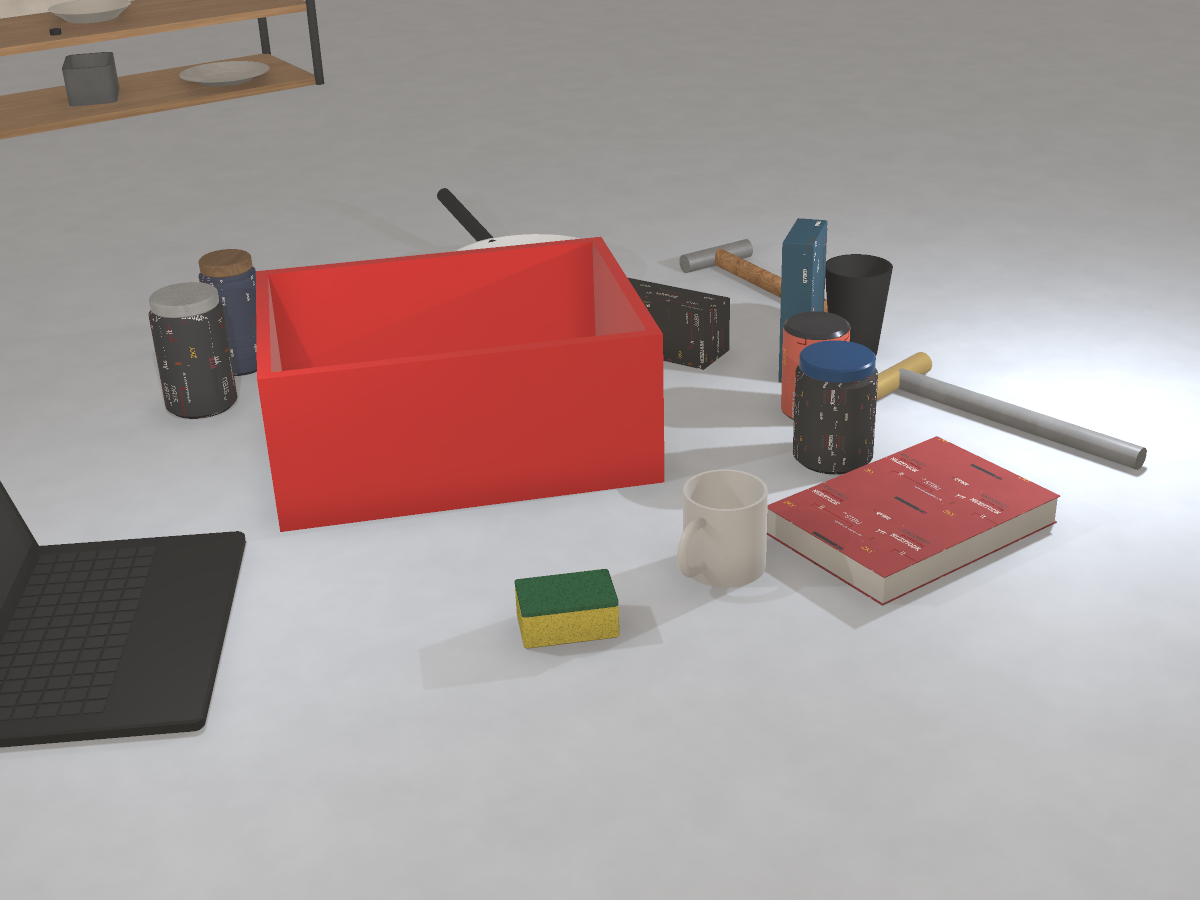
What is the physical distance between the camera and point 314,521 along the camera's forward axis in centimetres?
150.0

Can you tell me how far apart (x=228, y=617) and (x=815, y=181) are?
4.697 feet

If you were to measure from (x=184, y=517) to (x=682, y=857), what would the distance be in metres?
0.71

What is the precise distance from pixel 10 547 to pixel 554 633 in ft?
1.75

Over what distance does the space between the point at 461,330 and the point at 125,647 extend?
0.60m

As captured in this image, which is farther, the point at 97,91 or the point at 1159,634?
the point at 97,91

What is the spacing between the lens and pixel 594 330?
178.4 centimetres

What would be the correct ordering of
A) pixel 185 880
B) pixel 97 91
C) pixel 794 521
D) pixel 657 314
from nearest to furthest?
1. pixel 185 880
2. pixel 794 521
3. pixel 657 314
4. pixel 97 91

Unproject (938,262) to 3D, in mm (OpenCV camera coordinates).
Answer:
(482, -267, 2109)

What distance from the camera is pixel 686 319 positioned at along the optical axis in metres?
1.79

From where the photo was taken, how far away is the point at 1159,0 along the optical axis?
3.64 meters

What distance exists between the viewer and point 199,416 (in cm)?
172.7

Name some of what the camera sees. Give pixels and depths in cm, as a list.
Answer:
- book (910, 518): 142.4 cm
- hammer (1005, 412): 164.0 cm

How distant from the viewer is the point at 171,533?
4.928 feet

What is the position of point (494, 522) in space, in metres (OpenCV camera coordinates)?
(-0.107, 0.073, 1.502)

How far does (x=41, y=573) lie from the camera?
1.42 meters

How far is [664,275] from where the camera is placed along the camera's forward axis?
2097mm

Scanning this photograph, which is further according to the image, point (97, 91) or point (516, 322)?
point (97, 91)
